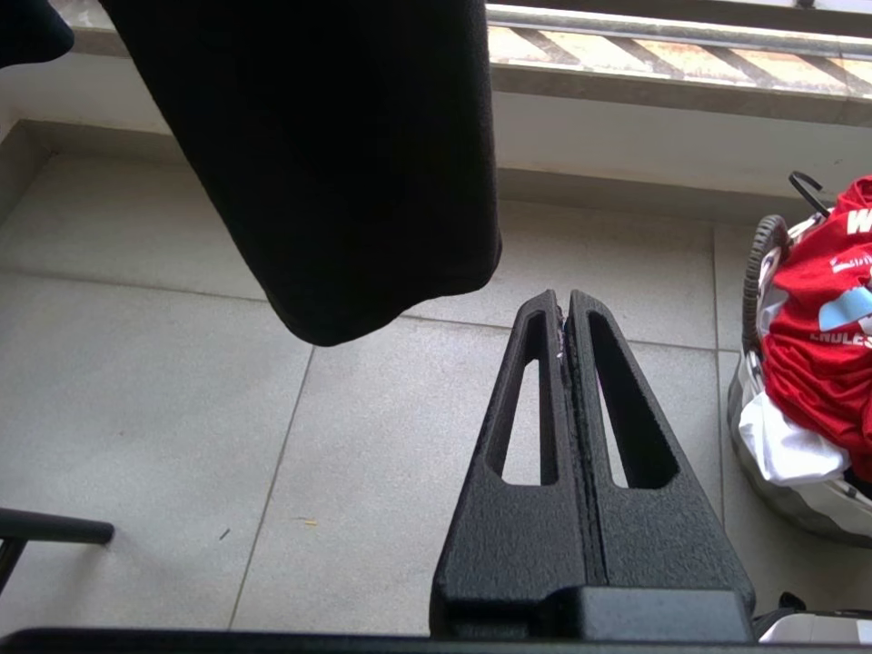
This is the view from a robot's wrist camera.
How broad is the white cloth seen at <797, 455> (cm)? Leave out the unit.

5.0

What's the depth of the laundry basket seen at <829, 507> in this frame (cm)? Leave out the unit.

50.5

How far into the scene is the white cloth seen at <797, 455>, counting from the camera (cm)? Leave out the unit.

45.6

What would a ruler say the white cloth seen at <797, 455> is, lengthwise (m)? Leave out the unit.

0.080

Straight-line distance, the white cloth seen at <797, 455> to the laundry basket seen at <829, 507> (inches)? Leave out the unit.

3.6

